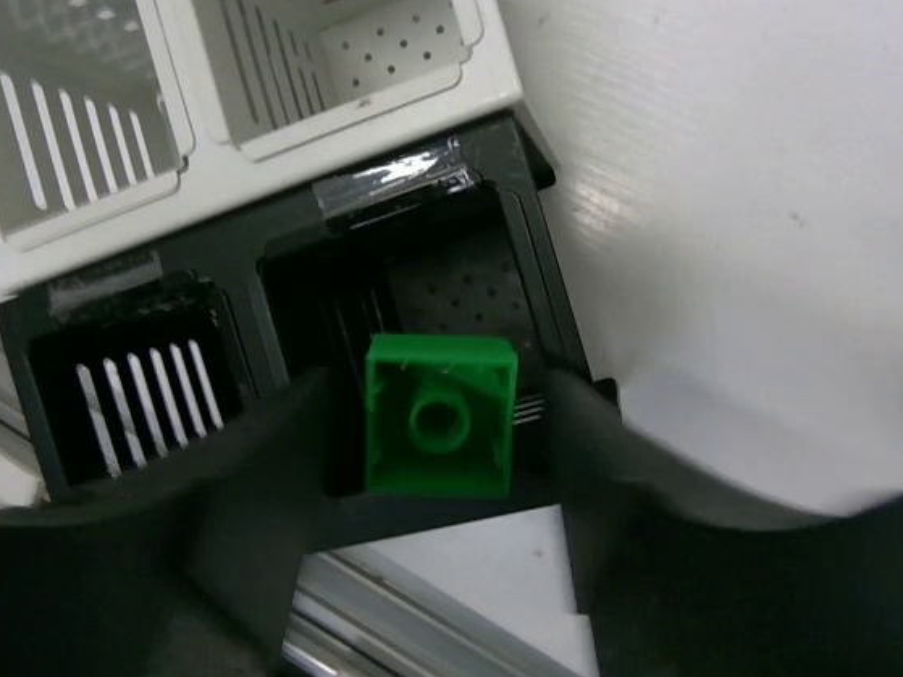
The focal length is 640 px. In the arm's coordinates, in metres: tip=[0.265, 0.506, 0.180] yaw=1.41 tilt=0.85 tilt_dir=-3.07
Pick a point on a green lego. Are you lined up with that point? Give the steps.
Green lego: pixel (438, 390)
Going straight down, the gripper lands at: (436, 385)
Gap right in the image ≈ 0.004 m
Gap up in the image ≈ 0.002 m
Image right, in the arm's axes = (cos(yaw), sin(yaw)) = (cos(1.41), sin(1.41)) = (0.160, 0.987)
Image up, in the arm's axes = (-sin(yaw), cos(yaw)) = (-0.987, 0.160)
Move = gap right × image right + gap up × image up = 0.004 × (0.160, 0.987) + 0.002 × (-0.987, 0.160) = (-0.001, 0.004) m
New position = tip + move = (0.265, 0.506) + (-0.001, 0.004) = (0.264, 0.510) m
Distance to move = √((-0.001)² + 0.004²) = 0.004 m
Lined up (within 0.02 m)? 0.004 < 0.02, so yes
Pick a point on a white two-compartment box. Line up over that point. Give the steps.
White two-compartment box: pixel (141, 78)
Going straight down, the gripper lands at: (436, 385)
Gap right in the image ≈ -0.171 m
Gap up in the image ≈ 0.114 m
Image right, in the arm's axes = (cos(yaw), sin(yaw)) = (cos(1.41), sin(1.41)) = (0.160, 0.987)
Image up, in the arm's axes = (-sin(yaw), cos(yaw)) = (-0.987, 0.160)
Move = gap right × image right + gap up × image up = -0.171 × (0.160, 0.987) + 0.114 × (-0.987, 0.160) = (-0.140, -0.151) m
New position = tip + move = (0.265, 0.506) + (-0.140, -0.151) = (0.125, 0.355) m
Distance to move = √((-0.140)² + (-0.151)²) = 0.206 m
Already lined up (within 0.02 m)? 0.206 ≥ 0.02, so no
